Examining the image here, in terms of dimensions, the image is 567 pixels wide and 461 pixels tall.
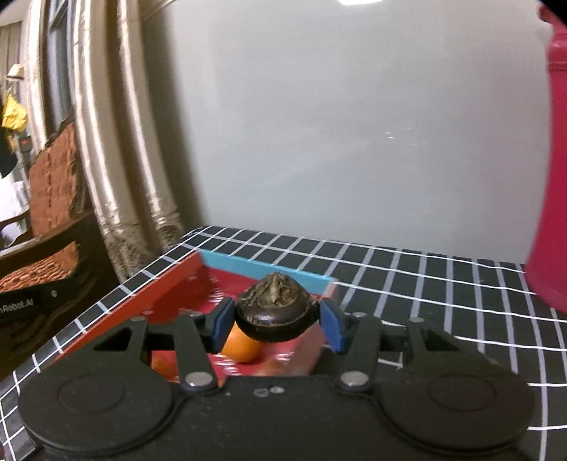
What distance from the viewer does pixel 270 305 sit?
0.122 metres

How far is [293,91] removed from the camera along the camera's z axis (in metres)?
0.359

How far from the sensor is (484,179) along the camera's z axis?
0.876 ft

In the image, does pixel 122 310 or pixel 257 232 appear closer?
pixel 122 310

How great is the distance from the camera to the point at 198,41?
38.8cm

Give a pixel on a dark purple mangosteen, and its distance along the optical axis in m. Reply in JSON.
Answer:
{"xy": [276, 312], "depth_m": 0.120}

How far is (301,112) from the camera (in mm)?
370

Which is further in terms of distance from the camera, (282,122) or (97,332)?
(282,122)

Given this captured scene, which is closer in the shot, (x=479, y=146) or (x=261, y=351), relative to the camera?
(x=261, y=351)

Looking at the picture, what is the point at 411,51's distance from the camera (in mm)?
245

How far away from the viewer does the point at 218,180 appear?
52.1 cm

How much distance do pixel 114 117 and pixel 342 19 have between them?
18.43 inches

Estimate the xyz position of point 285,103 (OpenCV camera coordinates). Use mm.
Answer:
(11, -217, 375)

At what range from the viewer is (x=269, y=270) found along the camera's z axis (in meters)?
0.253

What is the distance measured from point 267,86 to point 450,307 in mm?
407

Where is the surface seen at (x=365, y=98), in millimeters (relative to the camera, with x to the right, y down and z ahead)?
(121, -197, 311)

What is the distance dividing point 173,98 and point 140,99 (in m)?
0.079

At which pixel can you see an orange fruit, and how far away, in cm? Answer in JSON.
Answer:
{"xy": [241, 348], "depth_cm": 20.0}

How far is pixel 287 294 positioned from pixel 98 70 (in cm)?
58.7

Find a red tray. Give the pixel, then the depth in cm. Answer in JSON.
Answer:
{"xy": [160, 294], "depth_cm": 25.1}
